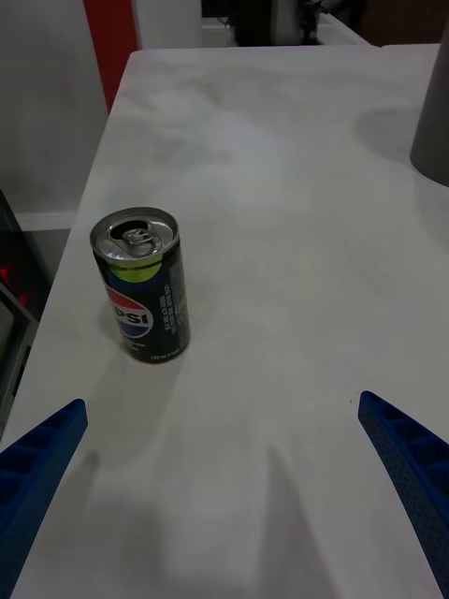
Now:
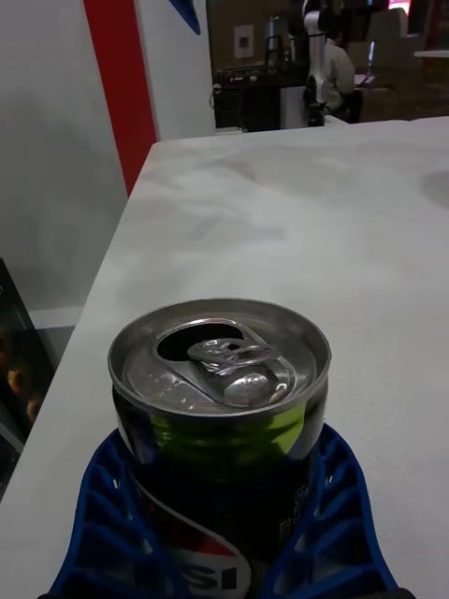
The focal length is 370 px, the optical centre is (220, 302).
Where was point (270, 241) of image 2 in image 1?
[219, 164]
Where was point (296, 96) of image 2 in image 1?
out of view
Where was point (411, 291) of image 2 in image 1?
[308, 208]
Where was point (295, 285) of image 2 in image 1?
[228, 199]
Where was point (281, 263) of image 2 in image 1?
[223, 182]
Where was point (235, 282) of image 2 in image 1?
[186, 194]
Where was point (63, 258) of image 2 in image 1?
[46, 164]
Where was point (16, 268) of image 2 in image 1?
[0, 171]
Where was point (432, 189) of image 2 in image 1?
[364, 124]
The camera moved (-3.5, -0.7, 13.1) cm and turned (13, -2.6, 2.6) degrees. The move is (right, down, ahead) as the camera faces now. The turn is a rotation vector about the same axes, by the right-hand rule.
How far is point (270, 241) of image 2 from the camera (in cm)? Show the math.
In image 1: (219, 164)
Lens distortion: small
Without the rotation = (219, 164) rotated by (-13, 2.6, -2.6) degrees = (231, 253)
Parallax in x = 231 − 270 = -39 px
Pixels from centre = 231 − 220 = 11 px
Depth = (focal length × move right − pixels from centre × move ahead) / parallax = (370 × (-3.5) − 11 × 13.1) / (-39) = (-1295 − 144.1) / (-39) = -1439.1 / (-39) = 36.9 cm
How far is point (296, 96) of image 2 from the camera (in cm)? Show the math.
In image 1: out of view, so can't triangulate
Estimated depth ≈ 271.4 cm
